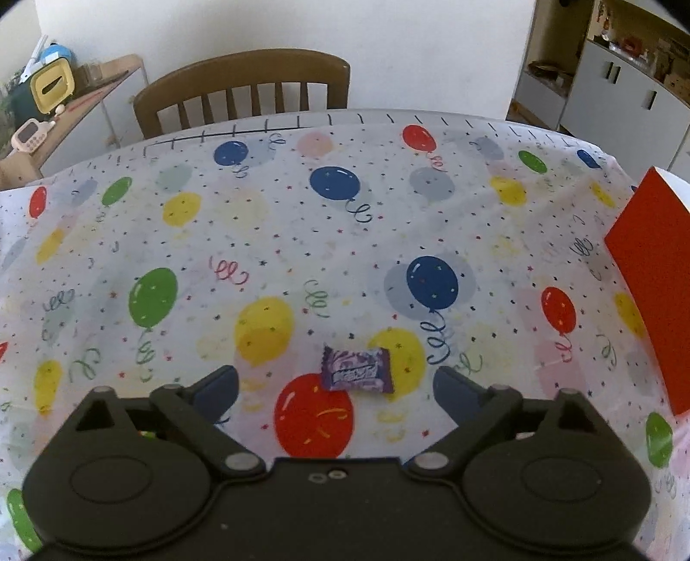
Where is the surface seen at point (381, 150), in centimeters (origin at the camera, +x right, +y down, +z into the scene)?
(4.4, -15.0, 31.2)

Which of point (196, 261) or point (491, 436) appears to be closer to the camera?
point (491, 436)

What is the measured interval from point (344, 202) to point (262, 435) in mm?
192

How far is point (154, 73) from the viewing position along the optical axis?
2.274 feet

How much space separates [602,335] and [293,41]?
39.55 inches

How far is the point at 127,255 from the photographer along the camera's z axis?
0.754ft

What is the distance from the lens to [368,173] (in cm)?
28.9

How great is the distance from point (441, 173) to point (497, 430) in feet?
0.916

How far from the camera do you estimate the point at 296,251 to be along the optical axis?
0.233 m

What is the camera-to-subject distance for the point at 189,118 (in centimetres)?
57.4

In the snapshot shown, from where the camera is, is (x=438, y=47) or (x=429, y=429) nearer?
(x=429, y=429)

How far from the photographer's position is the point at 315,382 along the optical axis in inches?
7.00

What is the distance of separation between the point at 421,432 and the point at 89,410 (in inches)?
6.16

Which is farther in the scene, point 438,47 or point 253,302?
point 438,47

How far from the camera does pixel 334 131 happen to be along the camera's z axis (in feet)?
1.086

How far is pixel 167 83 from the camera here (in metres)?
0.471

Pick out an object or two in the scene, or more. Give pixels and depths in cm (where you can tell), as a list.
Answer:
- red box wall (650, 275)
- balloon tablecloth (301, 225): 24.9 cm
- small purple candy (356, 370): 17.4 cm
- wooden chair (243, 70): 51.4 cm

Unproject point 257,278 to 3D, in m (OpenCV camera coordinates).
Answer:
(-0.057, -0.011, 0.219)
